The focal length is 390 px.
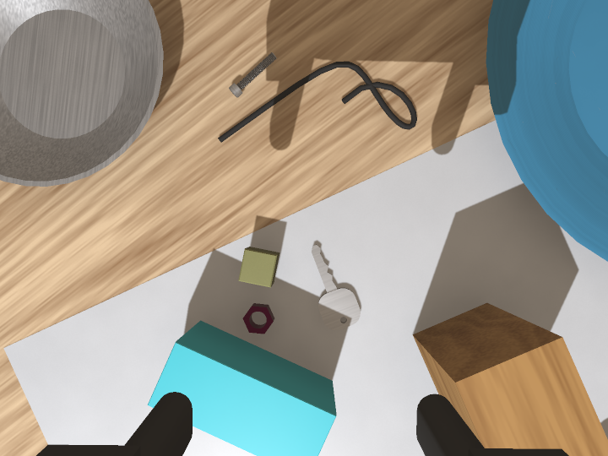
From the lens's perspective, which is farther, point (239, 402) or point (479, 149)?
point (479, 149)

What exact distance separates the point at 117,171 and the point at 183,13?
0.106 m

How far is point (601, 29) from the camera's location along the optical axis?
23.1 centimetres

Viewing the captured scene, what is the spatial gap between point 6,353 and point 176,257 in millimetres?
124

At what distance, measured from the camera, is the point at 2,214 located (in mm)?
245

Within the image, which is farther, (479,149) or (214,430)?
(479,149)

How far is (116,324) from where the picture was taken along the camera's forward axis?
24.4 centimetres

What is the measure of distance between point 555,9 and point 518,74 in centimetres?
4.7

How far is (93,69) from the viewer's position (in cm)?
23.9

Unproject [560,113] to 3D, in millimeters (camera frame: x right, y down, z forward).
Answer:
(150, -67, 228)

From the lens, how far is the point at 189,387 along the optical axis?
0.198 metres

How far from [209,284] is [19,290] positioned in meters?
0.120

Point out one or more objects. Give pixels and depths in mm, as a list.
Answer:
- block [248,393]: 197 mm
- nut [252,324]: 236 mm
- plate [73,85]: 239 mm
- bolt [252,75]: 235 mm
- key [335,299]: 237 mm

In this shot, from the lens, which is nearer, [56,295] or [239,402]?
[239,402]

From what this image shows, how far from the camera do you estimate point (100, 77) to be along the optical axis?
9.40 inches

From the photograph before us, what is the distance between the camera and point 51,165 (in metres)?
0.228

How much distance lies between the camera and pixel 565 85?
0.230 metres

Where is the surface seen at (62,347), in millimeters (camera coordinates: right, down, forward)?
(-151, 75, 245)
